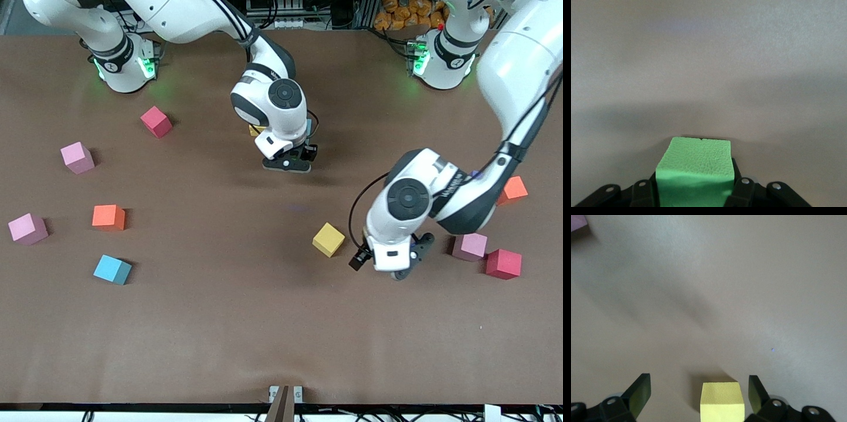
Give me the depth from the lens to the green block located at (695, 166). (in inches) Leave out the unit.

4.9

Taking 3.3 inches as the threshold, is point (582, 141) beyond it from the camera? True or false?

True

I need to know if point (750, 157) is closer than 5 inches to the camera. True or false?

False

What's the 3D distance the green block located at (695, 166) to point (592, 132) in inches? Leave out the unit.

5.5

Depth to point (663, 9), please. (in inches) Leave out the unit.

6.4

